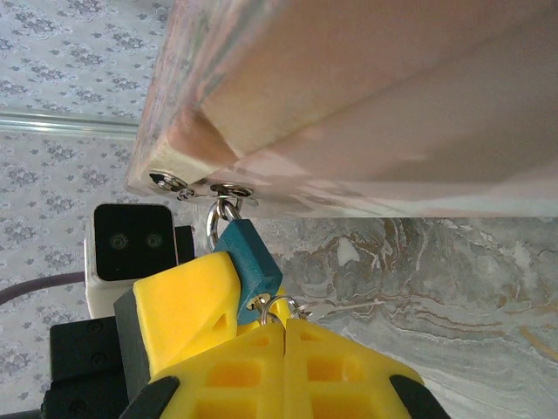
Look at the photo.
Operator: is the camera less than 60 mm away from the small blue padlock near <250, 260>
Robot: No.
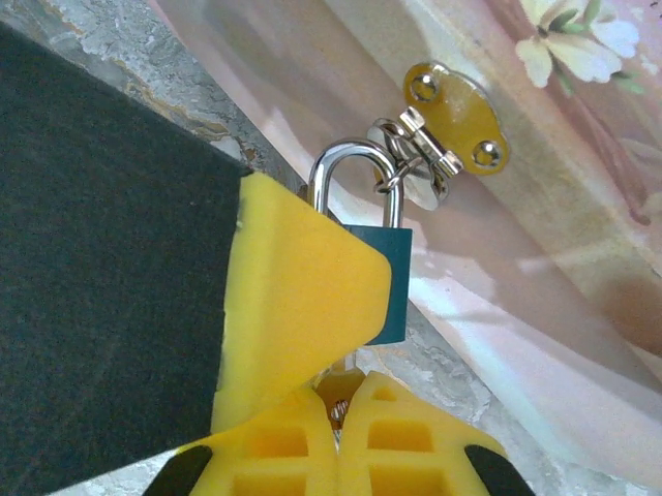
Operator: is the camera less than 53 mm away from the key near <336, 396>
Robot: No.
